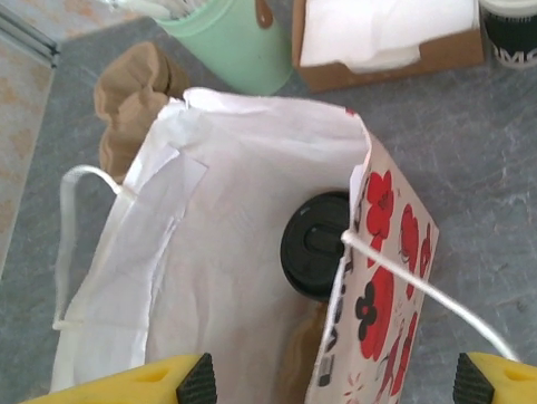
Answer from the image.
Which horizontal direction should the paper bag near column 185, row 278 be moved so that it is in the centre of the image, not off to one side? Return JSON.

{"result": "right"}

So if the paper bag near column 185, row 278 were to go to where the black lid near column 311, row 246 is, what's that move in the camera's left/right, up/down and forward/back? I need it in centimetres. Use signs: + is right and up and forward. Return JSON.

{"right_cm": 8.5, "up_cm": 1.9, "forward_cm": 3.8}

